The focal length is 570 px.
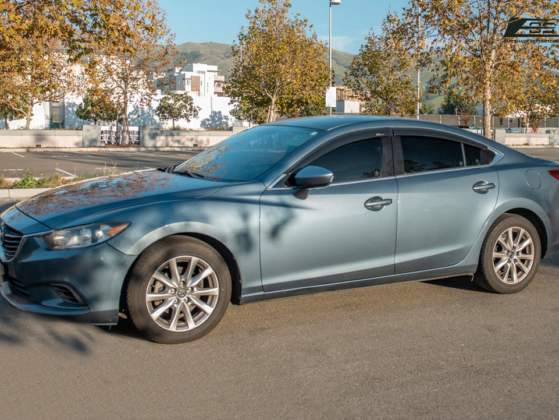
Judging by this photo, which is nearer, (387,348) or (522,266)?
(387,348)

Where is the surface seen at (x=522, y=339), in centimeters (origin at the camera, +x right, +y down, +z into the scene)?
(179, 95, 420)

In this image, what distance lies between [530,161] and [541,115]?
2201 inches

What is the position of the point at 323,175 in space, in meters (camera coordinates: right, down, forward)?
(0.32, -0.26, 4.21)

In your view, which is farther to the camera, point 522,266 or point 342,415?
point 522,266

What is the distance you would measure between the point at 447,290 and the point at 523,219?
961 millimetres

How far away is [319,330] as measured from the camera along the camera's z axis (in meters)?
4.38

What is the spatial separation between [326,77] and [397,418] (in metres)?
33.1

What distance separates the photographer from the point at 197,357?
3.87 m

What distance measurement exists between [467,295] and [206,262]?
260cm

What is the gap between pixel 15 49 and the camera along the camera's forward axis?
13966 millimetres

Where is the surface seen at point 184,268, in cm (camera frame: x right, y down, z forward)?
(-67, 41, 402)

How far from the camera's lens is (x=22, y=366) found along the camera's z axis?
3.72 m

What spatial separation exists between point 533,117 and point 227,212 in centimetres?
5872

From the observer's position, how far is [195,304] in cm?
406

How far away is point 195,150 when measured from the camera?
115 ft

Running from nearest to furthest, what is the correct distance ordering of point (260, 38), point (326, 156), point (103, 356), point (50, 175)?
point (103, 356)
point (326, 156)
point (50, 175)
point (260, 38)

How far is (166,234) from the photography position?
3899mm

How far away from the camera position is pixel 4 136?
104 ft

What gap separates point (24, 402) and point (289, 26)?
103 feet

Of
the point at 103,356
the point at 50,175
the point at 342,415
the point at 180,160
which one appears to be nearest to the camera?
the point at 342,415

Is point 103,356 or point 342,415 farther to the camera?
point 103,356

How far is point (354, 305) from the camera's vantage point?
16.4ft
